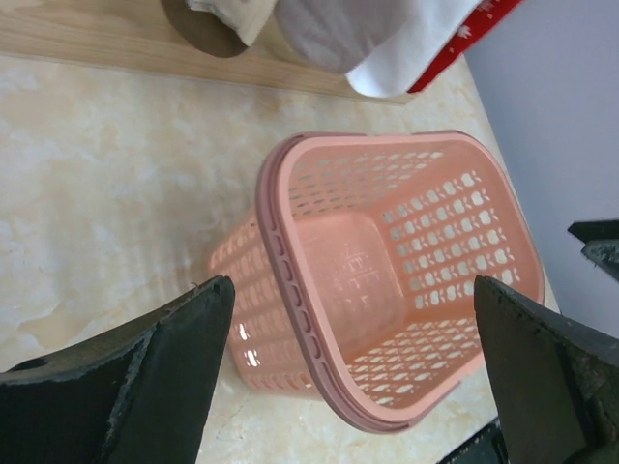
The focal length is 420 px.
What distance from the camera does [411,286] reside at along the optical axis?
50.5cm

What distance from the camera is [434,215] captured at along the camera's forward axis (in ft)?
1.539

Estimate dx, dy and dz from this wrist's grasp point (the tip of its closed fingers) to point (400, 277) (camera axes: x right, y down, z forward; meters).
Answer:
(0.099, 0.038, 0.365)

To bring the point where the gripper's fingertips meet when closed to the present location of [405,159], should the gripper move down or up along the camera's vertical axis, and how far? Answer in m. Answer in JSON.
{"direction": "up", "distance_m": 0.089}

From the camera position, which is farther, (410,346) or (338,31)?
(410,346)

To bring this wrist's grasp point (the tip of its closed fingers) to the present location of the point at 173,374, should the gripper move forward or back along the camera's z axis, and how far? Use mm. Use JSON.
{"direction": "back", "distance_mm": 44}

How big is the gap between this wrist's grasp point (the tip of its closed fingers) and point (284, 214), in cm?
9.9

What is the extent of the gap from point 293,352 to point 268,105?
0.321 meters

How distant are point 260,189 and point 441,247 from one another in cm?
29.3

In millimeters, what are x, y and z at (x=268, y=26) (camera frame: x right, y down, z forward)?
(-43, -219, 450)

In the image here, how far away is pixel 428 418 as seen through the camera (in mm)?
483

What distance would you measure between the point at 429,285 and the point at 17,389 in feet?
1.533

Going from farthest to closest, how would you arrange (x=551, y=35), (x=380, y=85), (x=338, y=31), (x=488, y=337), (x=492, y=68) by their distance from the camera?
(x=492, y=68)
(x=551, y=35)
(x=380, y=85)
(x=338, y=31)
(x=488, y=337)

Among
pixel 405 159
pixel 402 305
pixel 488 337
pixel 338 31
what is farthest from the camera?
pixel 402 305

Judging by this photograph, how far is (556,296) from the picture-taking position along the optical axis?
818 millimetres

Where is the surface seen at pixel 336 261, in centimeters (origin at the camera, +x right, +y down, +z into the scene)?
(3.1, 3.4, 47.6)

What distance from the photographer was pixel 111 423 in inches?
3.12

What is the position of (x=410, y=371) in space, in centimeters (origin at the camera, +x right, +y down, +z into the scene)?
(8.1, 11.2, 32.8)

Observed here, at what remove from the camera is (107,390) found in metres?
0.078

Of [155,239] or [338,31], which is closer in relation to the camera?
[338,31]

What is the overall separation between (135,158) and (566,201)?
2.547 ft

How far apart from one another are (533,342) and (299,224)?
0.371m

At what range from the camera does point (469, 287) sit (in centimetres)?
44.6

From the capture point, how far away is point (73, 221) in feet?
1.136

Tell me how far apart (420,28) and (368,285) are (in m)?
0.288

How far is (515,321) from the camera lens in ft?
0.344
